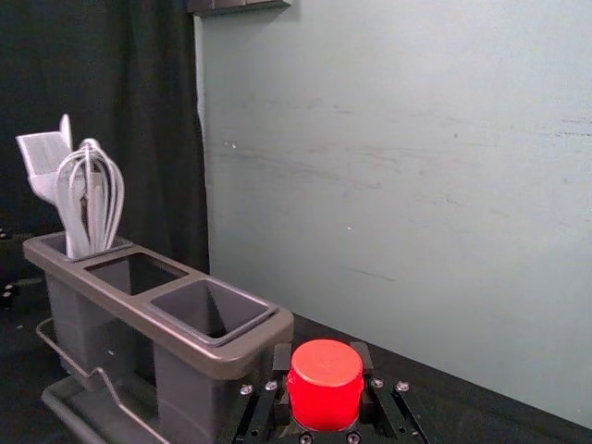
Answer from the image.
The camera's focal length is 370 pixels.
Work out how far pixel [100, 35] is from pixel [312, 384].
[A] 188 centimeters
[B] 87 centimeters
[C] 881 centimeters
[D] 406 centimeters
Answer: B
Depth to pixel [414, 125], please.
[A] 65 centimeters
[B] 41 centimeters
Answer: A
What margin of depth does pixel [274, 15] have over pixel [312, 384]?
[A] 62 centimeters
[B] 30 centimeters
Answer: A
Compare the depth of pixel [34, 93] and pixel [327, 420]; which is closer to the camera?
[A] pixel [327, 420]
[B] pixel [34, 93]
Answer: A
